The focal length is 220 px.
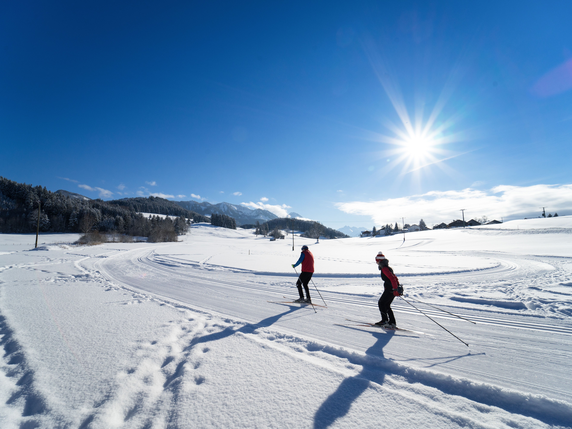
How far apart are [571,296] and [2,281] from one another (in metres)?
19.8

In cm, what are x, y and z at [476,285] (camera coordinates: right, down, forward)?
(764, 291, 939)

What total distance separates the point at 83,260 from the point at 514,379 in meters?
22.2

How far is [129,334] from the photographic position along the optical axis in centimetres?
433

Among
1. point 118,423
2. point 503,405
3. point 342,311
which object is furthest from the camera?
point 342,311

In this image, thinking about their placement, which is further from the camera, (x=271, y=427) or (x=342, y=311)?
(x=342, y=311)

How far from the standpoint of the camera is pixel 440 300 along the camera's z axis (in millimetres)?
7419

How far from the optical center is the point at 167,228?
66211 millimetres

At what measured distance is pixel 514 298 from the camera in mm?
7242

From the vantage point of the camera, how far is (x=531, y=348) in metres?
4.33

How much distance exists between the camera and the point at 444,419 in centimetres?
264

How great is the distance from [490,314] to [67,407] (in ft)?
28.3

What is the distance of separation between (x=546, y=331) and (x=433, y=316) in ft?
6.56

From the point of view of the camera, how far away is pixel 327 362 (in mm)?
3677

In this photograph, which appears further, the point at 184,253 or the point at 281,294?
the point at 184,253

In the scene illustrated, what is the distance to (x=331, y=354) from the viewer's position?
398cm

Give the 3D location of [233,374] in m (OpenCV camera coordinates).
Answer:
(-0.79, 2.38, 3.28)

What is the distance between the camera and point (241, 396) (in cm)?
283

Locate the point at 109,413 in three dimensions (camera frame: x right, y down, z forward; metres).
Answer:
(-1.98, 2.22, 2.39)

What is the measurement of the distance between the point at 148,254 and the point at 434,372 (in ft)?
80.7

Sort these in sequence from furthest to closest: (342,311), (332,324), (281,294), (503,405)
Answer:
(281,294) → (342,311) → (332,324) → (503,405)

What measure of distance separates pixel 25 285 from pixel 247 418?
1051 centimetres

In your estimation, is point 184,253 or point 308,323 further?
point 184,253
